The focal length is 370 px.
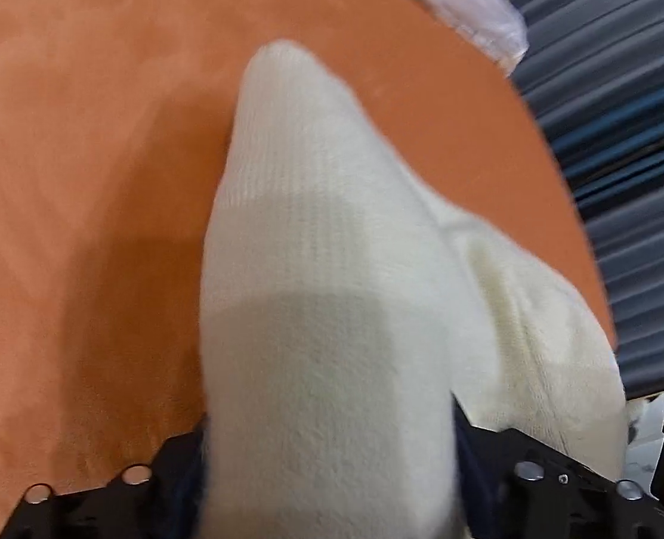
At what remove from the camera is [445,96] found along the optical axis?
1.615ft

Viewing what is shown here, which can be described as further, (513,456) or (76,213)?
(76,213)

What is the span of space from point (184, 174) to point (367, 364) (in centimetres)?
15.2

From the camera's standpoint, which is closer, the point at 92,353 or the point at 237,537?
the point at 237,537

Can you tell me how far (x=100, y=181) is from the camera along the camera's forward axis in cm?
15.3

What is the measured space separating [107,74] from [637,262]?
1.596 metres

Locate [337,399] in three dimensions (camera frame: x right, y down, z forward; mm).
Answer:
(1, 29, 79)

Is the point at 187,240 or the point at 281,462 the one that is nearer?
the point at 281,462

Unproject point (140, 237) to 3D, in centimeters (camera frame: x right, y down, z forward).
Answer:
(-9.0, -1.7, 15.7)

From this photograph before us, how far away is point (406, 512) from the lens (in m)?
0.066

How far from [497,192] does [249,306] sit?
452mm

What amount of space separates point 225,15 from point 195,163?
0.183 metres

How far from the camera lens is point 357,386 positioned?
0.081m

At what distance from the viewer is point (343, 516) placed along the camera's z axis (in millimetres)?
64

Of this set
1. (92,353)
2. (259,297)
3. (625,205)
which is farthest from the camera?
(625,205)

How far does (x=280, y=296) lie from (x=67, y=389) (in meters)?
0.101

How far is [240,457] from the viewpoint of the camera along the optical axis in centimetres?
7.6

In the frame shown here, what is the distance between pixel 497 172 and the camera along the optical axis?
496 mm

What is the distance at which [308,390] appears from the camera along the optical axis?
8.0 cm

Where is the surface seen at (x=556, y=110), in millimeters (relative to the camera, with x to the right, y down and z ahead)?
(984, -733, 1310)

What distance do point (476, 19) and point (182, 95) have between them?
41.95 inches

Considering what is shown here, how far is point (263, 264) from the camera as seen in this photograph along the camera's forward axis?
102 mm

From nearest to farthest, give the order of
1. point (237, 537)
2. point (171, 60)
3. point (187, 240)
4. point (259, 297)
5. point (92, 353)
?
point (237, 537) < point (259, 297) < point (92, 353) < point (187, 240) < point (171, 60)
